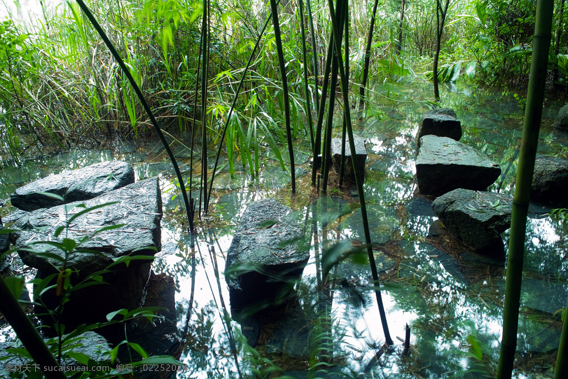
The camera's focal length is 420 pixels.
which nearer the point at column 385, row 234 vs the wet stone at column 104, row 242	The wet stone at column 104, row 242.
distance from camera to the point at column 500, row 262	1.8m.
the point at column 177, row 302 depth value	1.7m.
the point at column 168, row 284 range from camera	1.8m.
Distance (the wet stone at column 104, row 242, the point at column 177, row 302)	0.4m.
